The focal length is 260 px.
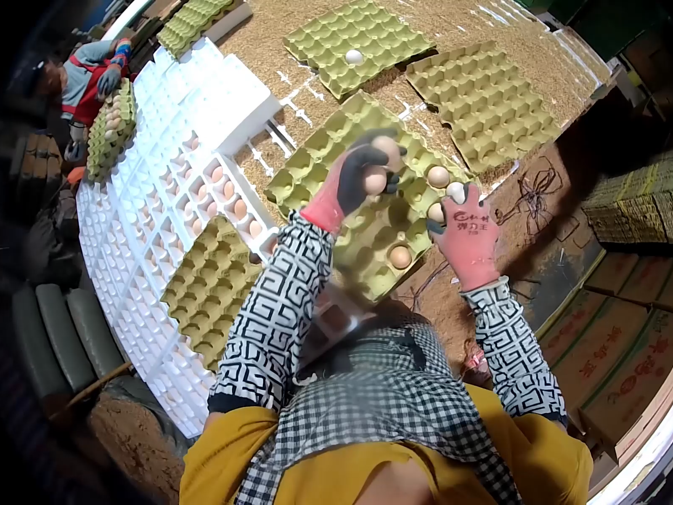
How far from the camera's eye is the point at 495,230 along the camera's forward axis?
31.5 centimetres

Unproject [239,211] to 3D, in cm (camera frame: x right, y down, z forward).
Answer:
(-20.8, -8.7, 52.0)

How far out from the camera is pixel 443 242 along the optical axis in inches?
13.68

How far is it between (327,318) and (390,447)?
0.33m

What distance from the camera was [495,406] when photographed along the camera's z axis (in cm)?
21.2

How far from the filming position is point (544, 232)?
1108mm

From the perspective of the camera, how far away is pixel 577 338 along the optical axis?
82.4 centimetres

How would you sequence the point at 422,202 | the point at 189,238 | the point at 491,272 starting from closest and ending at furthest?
1. the point at 491,272
2. the point at 422,202
3. the point at 189,238

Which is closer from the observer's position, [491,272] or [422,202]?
[491,272]

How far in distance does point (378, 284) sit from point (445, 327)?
0.99m

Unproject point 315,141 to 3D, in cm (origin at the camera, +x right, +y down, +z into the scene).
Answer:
(-4.2, -20.6, 44.7)

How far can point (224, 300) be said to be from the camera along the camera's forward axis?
1.552 ft

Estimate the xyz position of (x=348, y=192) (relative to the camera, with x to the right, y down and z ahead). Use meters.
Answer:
(0.014, -0.076, 0.323)

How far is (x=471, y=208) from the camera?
1.046 ft

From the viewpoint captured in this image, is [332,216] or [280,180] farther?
[280,180]

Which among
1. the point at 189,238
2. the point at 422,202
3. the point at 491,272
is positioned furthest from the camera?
the point at 189,238

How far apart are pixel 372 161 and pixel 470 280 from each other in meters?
0.20

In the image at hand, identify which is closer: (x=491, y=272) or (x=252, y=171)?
(x=491, y=272)

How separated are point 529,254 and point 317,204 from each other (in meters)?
1.36

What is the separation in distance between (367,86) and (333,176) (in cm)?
33.9

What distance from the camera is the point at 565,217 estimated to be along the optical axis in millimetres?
1072

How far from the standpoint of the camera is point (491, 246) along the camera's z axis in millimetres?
315

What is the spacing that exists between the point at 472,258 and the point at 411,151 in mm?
229
